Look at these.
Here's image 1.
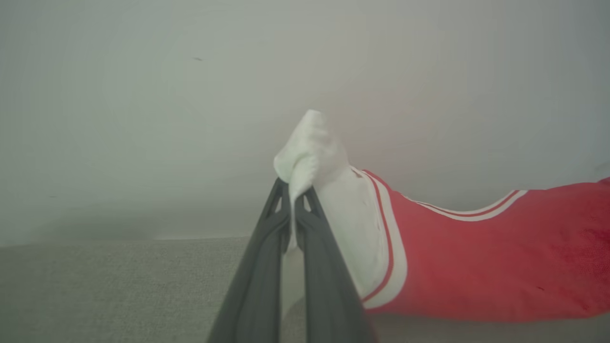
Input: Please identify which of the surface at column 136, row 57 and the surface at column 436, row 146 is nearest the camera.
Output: surface at column 136, row 57
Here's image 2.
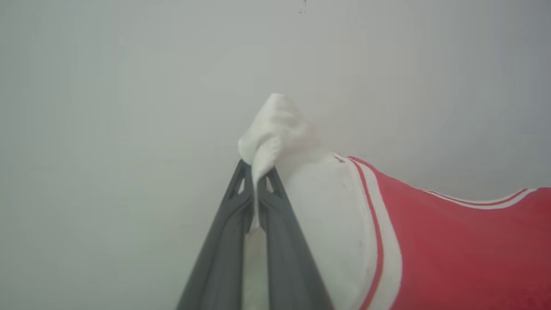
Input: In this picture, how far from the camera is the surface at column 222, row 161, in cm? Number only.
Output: 36.6
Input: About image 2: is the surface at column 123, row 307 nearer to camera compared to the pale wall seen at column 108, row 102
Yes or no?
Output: no
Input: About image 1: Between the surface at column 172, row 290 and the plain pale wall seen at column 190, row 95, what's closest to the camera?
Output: surface at column 172, row 290
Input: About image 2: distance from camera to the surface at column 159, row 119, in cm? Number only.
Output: 33.1
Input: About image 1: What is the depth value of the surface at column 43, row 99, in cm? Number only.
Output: 29.4
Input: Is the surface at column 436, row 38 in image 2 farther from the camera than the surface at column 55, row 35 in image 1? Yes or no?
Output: yes
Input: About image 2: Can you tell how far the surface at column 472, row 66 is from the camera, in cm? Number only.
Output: 35.5
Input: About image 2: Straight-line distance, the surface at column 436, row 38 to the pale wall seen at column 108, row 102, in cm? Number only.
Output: 51.0
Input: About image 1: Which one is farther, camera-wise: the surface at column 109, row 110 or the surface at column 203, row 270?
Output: surface at column 109, row 110
